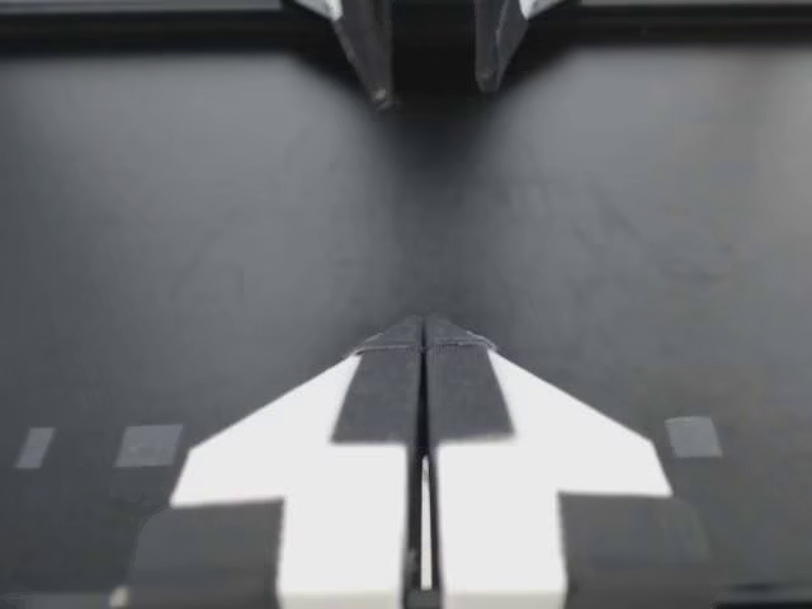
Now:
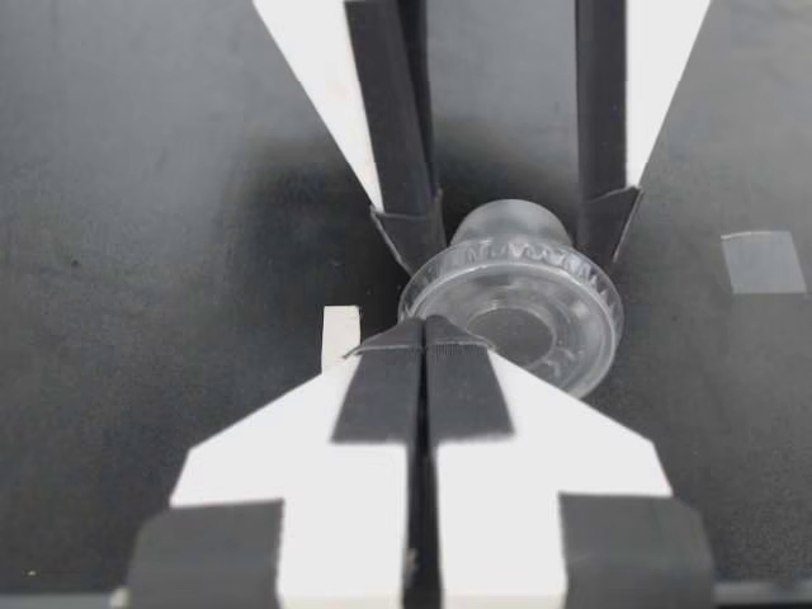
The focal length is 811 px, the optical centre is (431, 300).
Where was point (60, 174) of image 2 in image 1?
[251, 387]
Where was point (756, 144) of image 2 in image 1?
[689, 362]
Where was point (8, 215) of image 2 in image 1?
[220, 413]
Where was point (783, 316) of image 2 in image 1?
[708, 471]
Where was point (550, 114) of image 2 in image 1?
[556, 346]
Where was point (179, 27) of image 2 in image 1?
[320, 294]
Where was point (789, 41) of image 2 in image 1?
[710, 296]
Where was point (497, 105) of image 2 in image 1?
[523, 341]
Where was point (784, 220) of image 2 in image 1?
[708, 410]
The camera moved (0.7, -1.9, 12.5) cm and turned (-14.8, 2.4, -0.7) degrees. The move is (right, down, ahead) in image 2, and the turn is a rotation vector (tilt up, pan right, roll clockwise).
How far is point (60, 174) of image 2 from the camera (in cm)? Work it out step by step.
Match in image 1: (251, 387)
Lens distortion: small
Corrected for the turn = (251, 387) rotated by (14.8, -2.4, 0.7) degrees = (214, 174)
Parallax in x = 214 - 60 = 154 px
Pixels from centre = 214 - 431 = -217 px
Depth = (focal length · move right - pixels from centre · move ahead) / parallax = (811 · 0.7 - (-217) · 12.5) / 154 = (567.7 - (-2712.5)) / 154 = 3280.2 / 154 = 21.3 cm
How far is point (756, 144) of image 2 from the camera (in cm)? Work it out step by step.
Match in image 1: (689, 362)
Lens distortion: small
Corrected for the turn = (689, 362) rotated by (14.8, -2.4, 0.7) degrees = (656, 154)
Parallax in x = 656 - 756 = -100 px
Pixels from centre = 656 - 431 = 225 px
Depth = (focal length · move right - pixels from centre · move ahead) / parallax = (811 · 0.7 - 225 · 12.5) / (-100) = (567.7 - 2812.5) / (-100) = -2244.8 / (-100) = 22.4 cm
